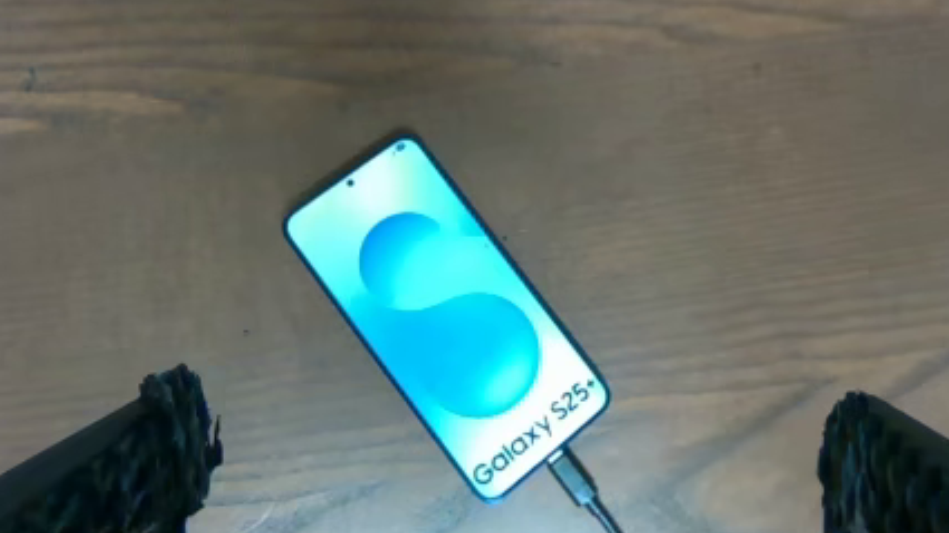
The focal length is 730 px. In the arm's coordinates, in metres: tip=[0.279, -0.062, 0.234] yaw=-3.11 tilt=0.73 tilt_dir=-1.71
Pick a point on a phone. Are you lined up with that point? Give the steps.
Phone: at (478, 355)
Spot straight below the gripper: (434, 388)
Offset right in the image ≈ 0.018 m
Offset up in the image ≈ 0.014 m
Image right, in the arm's axes = (cos(yaw), sin(yaw)) = (cos(-3.11), sin(-3.11)) = (-1.000, -0.032)
Image up, in the arm's axes = (-sin(yaw), cos(yaw)) = (0.032, -1.000)
Move = offset right * image right + offset up * image up = 0.018 * (-1.000, -0.032) + 0.014 * (0.032, -1.000) = (-0.018, -0.015) m
New position = tip + move = (0.279, -0.062) + (-0.018, -0.015) = (0.261, -0.077) m
Distance to move = sqrt((-0.018)^2 + (-0.015)^2) = 0.023 m
Lined up (within 0.02 m)? 0.023 >= 0.02, so no
